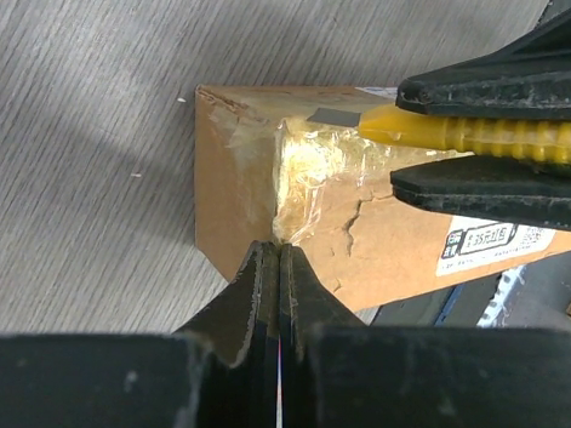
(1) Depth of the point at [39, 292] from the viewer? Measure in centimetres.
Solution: 18.5 centimetres
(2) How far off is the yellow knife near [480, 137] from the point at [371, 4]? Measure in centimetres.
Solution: 14.4 centimetres
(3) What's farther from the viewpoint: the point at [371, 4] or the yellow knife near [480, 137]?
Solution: the point at [371, 4]
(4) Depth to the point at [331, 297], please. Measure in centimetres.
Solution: 9.8 centimetres
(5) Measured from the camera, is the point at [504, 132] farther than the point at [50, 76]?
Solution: no
